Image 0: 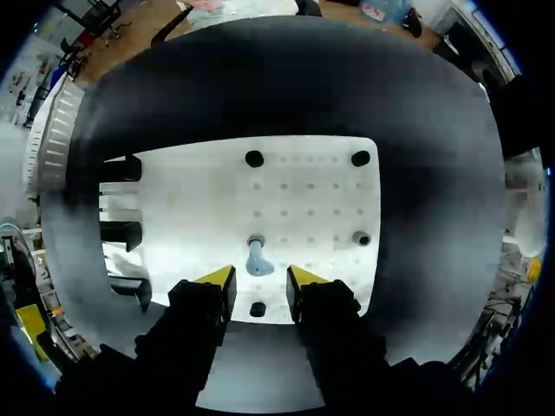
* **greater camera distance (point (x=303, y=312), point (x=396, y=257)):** Point (x=396, y=257).
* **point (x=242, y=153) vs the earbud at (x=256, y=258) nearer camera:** The earbud at (x=256, y=258).
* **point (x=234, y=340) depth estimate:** 15 centimeters.
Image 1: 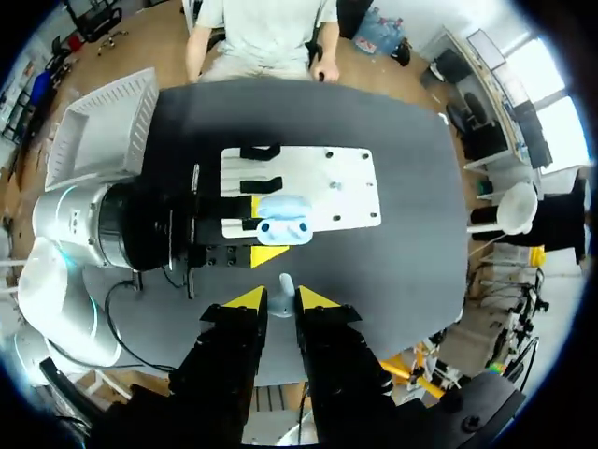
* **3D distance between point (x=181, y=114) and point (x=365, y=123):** 41 centimeters.
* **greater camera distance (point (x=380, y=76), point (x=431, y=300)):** Point (x=380, y=76).
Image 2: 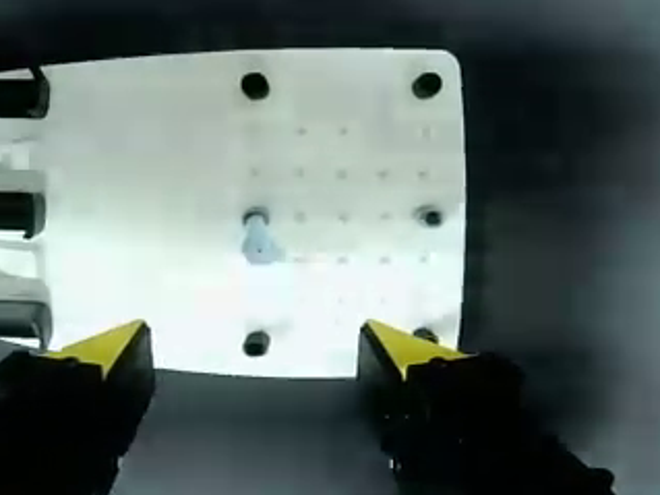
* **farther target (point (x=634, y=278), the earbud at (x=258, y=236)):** Point (x=634, y=278).
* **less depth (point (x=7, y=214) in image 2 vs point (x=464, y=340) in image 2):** Point (x=7, y=214) in image 2.
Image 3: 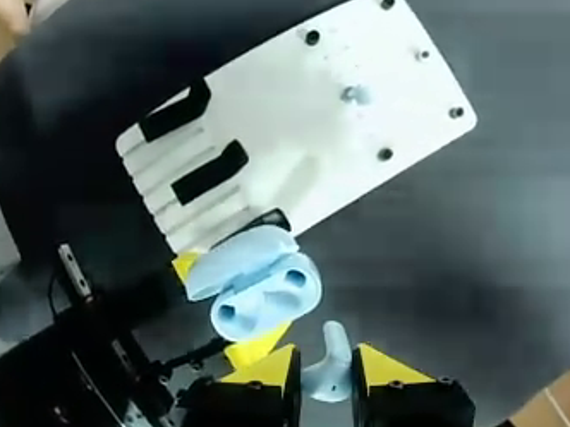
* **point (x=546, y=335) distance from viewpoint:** 32 centimeters.
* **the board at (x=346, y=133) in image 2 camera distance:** 20 centimeters.
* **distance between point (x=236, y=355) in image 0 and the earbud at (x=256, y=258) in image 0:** 14 centimeters.
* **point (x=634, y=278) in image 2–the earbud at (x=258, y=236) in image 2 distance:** 23 centimeters.
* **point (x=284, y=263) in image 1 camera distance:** 34 centimeters.
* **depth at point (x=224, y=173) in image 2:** 20 centimeters.
